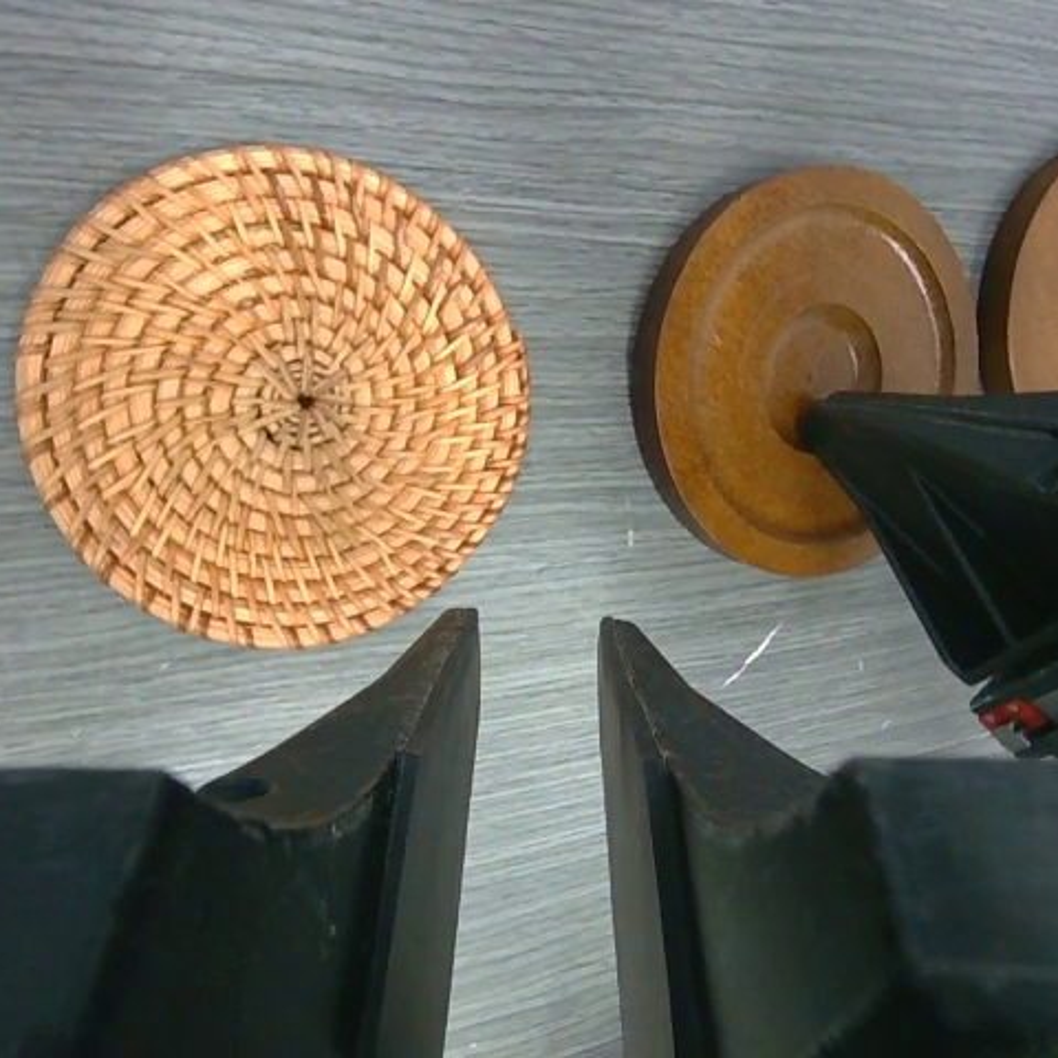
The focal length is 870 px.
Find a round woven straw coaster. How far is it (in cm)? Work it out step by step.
Position in the image: (274, 362)
Endpoints: (134, 180), (403, 609)
Apparent size = sqrt((403 - 134)**2 + (609 - 180)**2) = 506 px
True size ~ 10.5 cm
Distance from the camera = focal length * true size / apparent size = 870 * 10.5 / 506 = 18.1 cm
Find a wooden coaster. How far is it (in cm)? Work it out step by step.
Position in the image: (818, 285)
Endpoints: (695, 529), (904, 189)
Apparent size = sqrt((904 - 695)**2 + (529 - 189)**2) = 399 px
True size ~ 10.9 cm
Distance from the camera = focal length * true size / apparent size = 870 * 10.9 / 399 = 23.8 cm
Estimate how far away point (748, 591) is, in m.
0.25
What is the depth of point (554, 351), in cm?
21.2
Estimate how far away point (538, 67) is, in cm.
19.9
